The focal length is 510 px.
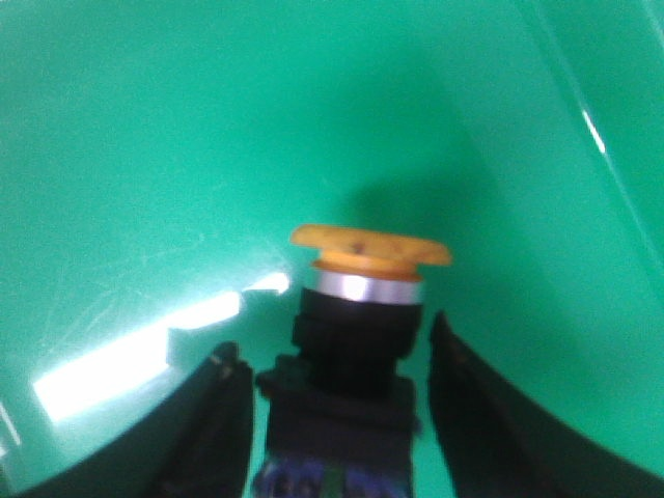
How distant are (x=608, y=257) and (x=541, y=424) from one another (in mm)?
98

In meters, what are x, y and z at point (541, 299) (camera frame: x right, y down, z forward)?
(0.065, 0.019, 0.157)

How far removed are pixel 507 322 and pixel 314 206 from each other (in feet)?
0.225

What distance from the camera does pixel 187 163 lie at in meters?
0.154

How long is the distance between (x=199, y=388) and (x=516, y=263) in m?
0.103

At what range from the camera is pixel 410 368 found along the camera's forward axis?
15.4 centimetres

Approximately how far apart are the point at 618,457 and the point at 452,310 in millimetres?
88

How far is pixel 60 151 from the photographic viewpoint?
0.501 feet

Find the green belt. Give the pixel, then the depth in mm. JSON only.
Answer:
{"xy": [157, 135], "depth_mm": 153}

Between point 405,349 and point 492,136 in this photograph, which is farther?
point 492,136

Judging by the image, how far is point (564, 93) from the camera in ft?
0.507

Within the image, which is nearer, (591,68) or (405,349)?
(405,349)

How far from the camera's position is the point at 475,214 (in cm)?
15.6

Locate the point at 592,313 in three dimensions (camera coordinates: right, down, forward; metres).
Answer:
(0.081, 0.023, 0.157)

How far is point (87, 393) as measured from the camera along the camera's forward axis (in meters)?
0.155

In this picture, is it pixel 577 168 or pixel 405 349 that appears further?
pixel 577 168

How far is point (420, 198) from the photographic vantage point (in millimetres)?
155

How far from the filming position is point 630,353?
0.158 metres
